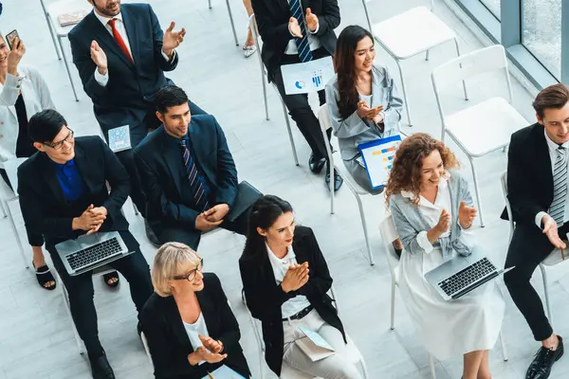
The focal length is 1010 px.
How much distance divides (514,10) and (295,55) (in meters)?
1.77

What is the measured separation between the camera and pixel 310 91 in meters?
6.80

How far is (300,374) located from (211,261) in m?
1.48

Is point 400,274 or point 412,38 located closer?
point 400,274

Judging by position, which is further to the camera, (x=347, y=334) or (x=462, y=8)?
(x=462, y=8)

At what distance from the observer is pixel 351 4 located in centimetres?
838

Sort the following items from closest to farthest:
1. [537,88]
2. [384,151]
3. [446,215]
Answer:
1. [446,215]
2. [384,151]
3. [537,88]

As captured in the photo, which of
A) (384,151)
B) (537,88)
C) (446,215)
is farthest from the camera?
(537,88)

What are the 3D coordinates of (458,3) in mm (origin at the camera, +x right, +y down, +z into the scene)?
(1403, -1503, 8156)

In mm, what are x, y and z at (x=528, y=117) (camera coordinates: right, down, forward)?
(1727, -506, 7152)

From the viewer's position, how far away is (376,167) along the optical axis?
6.07 m

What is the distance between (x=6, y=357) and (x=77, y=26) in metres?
2.19

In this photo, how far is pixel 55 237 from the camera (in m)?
5.88

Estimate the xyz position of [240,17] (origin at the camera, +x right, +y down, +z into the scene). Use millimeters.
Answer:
(-372, -1452, 8531)

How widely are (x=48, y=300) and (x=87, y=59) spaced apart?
1.60 meters

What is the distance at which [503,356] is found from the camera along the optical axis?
563cm

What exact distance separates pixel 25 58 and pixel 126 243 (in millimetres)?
3186

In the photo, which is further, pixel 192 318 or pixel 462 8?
pixel 462 8

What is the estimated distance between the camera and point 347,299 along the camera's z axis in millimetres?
6121

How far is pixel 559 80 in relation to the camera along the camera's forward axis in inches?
286

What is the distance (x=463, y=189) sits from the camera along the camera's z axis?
542 centimetres

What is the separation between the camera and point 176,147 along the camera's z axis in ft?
19.3

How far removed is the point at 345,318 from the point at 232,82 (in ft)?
8.68
